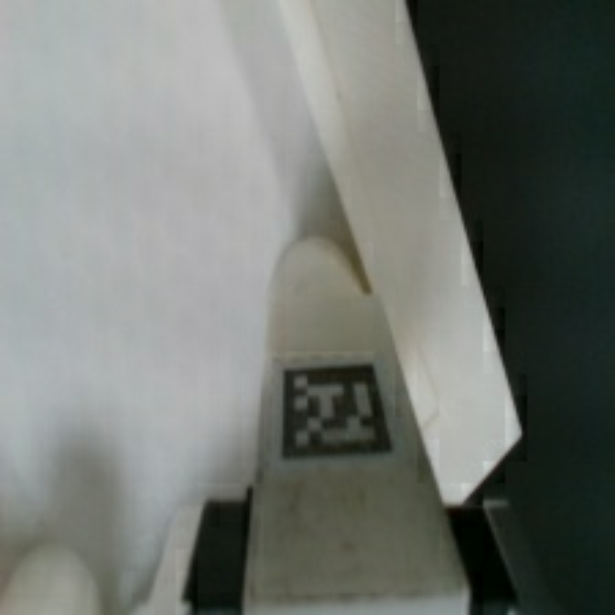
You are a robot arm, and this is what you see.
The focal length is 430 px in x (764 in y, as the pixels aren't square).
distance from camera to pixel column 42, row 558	6.0 in.
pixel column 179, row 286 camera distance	5.6 in.
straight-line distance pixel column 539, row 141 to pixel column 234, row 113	4.0 in.
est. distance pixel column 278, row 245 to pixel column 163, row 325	1.6 in.
